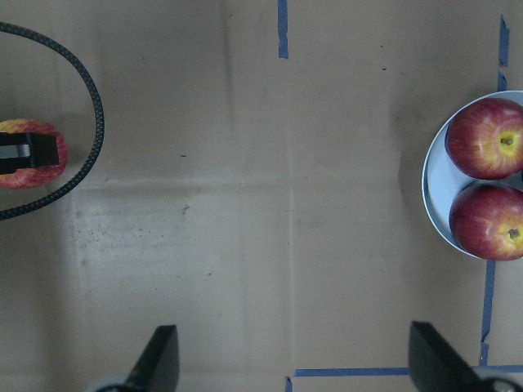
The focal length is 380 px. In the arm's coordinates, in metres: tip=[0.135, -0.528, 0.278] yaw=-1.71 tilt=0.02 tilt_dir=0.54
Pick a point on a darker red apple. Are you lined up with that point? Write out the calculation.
Darker red apple: pixel (485, 220)
Where the gripper would land: (279, 227)
Gap right in the picture ≈ 0.196 m
Gap up in the picture ≈ 0.014 m
Picture right, in the arm's axes = (cos(yaw), sin(yaw)) = (cos(-1.71), sin(-1.71)) = (-0.139, -0.990)
Picture up, in the arm's axes = (-sin(yaw), cos(yaw)) = (0.990, -0.139)
Move = gap right × picture right + gap up × picture up = 0.196 × (-0.139, -0.990) + 0.014 × (0.990, -0.139) = (-0.013, -0.196) m
Target = tip + move = (0.135, -0.528) + (-0.013, -0.196) = (0.122, -0.724) m
Length of the move = √((-0.013)² + (-0.196)²) = 0.196 m
Lined up (within 0.02 m)? 0.196 ≥ 0.02, so no
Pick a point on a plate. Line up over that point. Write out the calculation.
Plate: pixel (444, 180)
Where the gripper would land: (279, 227)
Gap right in the picture ≈ 0.179 m
Gap up in the picture ≈ 0.051 m
Picture right, in the arm's axes = (cos(yaw), sin(yaw)) = (cos(-1.71), sin(-1.71)) = (-0.139, -0.990)
Picture up, in the arm's axes = (-sin(yaw), cos(yaw)) = (0.990, -0.139)
Move = gap right × picture right + gap up × picture up = 0.179 × (-0.139, -0.990) + 0.051 × (0.990, -0.139) = (0.026, -0.184) m
Target = tip + move = (0.135, -0.528) + (0.026, -0.184) = (0.161, -0.712) m
Length of the move = √(0.026² + (-0.184)²) = 0.186 m
Lined up before moving (within 0.02 m)? 0.186 ≥ 0.02, so no
